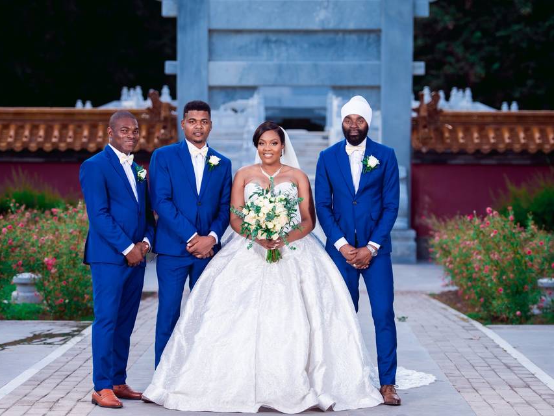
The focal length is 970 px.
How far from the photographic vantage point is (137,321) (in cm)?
1122

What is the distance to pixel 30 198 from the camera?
49.3 feet

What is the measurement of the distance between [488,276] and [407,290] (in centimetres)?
328

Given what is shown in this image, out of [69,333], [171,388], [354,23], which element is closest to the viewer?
[171,388]

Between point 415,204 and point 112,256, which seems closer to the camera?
point 112,256

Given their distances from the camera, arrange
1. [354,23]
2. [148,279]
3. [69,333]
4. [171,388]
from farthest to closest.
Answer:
1. [354,23]
2. [148,279]
3. [69,333]
4. [171,388]

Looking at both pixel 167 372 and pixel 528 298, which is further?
pixel 528 298

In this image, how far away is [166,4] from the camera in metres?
19.8

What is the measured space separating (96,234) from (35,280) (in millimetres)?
5325

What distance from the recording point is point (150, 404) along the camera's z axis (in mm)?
6786

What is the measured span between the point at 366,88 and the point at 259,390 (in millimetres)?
13832

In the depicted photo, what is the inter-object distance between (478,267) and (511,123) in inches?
364

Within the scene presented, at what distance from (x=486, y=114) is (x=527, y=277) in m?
9.37

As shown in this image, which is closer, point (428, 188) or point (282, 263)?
point (282, 263)

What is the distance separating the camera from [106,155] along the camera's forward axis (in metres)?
6.81

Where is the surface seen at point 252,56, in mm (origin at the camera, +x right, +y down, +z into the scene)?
(-485, -3045, 19655)

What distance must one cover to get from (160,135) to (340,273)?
12875mm

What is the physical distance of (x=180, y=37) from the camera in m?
19.7

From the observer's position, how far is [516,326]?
34.8ft

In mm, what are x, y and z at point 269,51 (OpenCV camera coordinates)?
(-144, -3163, 19656)

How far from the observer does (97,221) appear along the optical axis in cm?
671

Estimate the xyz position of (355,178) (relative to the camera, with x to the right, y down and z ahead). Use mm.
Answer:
(580, -218, 7197)

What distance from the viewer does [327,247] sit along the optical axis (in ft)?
23.9
